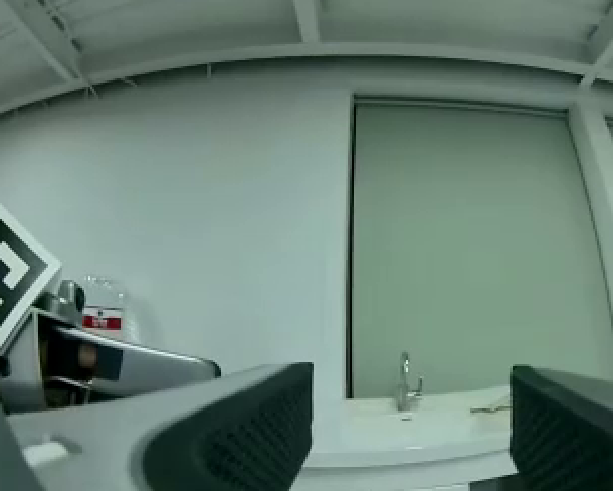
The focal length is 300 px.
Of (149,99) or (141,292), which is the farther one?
(149,99)

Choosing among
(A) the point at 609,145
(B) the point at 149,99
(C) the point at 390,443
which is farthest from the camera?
(B) the point at 149,99

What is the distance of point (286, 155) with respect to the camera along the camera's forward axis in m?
1.603

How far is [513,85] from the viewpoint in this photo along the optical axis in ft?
4.681

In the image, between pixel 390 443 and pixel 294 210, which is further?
pixel 294 210

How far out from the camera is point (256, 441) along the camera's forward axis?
7.7cm

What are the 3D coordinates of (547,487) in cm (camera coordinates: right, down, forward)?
(5.6, 6.6, 5.1)

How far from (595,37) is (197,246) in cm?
265.5

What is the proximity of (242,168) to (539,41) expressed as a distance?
1981 mm

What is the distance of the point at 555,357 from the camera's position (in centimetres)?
118.7

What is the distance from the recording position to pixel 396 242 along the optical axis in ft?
4.962

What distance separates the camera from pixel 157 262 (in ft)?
5.248

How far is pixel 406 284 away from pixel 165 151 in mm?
1549

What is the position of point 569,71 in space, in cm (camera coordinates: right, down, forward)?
(159.9, -112.6, 126.0)

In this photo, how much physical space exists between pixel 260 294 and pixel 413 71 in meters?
1.517

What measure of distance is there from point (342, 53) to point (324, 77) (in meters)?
0.181

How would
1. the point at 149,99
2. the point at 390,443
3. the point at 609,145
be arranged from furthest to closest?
1. the point at 149,99
2. the point at 609,145
3. the point at 390,443

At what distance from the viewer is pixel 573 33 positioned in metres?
1.145

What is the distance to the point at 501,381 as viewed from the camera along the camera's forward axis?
1.232 metres

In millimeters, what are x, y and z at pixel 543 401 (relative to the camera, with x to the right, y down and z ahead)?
(59, 44, 60)

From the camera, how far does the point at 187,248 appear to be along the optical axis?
5.188ft

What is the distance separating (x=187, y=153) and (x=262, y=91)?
0.562 metres
